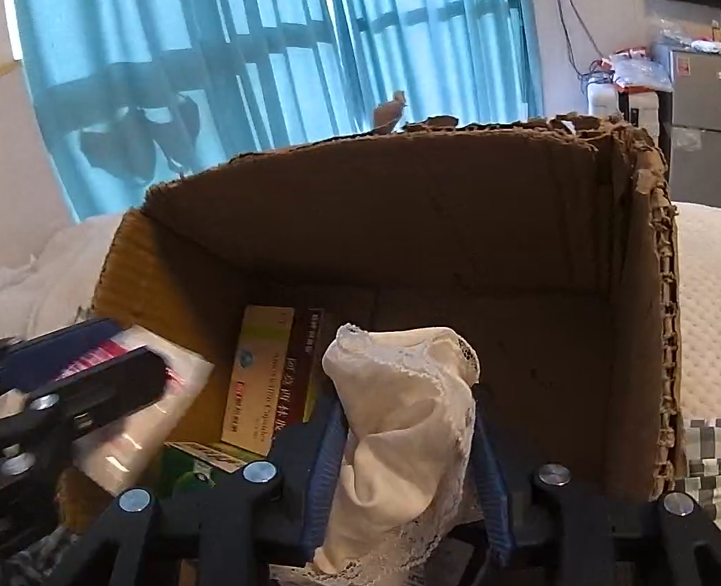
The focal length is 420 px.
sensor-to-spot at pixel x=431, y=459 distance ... 9.9 cm
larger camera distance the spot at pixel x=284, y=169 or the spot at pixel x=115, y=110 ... The spot at pixel x=115, y=110
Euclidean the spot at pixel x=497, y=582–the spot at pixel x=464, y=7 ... 197.0 cm
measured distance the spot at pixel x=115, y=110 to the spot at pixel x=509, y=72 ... 156.0 cm
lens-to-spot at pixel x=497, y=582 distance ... 16.9 cm
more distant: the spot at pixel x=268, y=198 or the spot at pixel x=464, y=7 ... The spot at pixel x=464, y=7
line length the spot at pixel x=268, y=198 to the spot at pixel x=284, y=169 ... 2.7 cm
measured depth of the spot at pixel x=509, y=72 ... 160.9 cm
